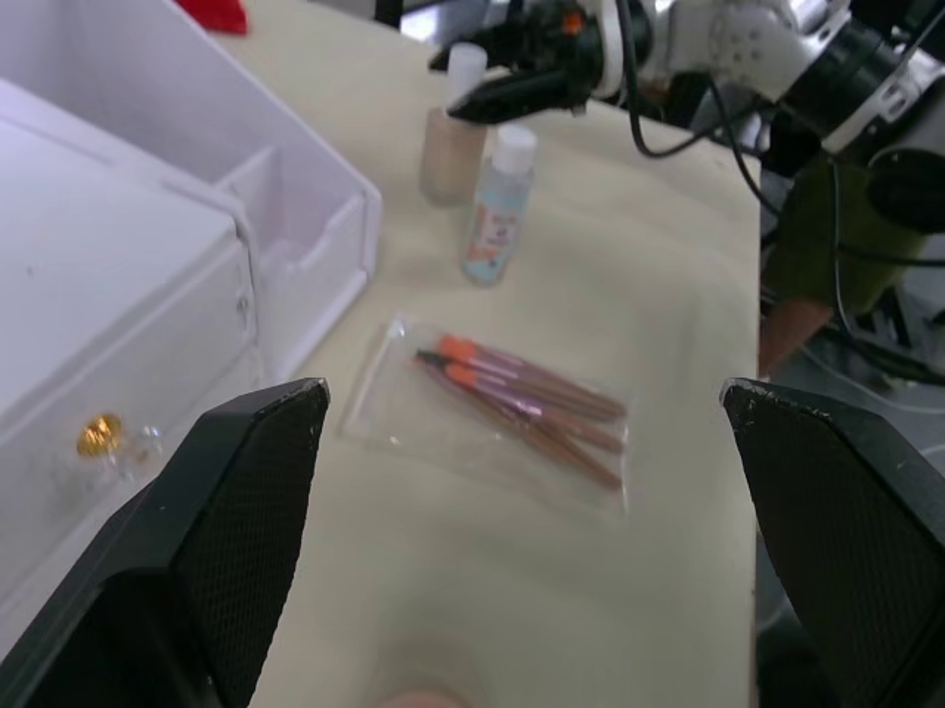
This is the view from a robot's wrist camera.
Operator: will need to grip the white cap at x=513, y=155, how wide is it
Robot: 22 mm.
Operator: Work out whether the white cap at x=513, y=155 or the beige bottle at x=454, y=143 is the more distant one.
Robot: The beige bottle.
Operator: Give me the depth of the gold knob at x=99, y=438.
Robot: 174 mm.
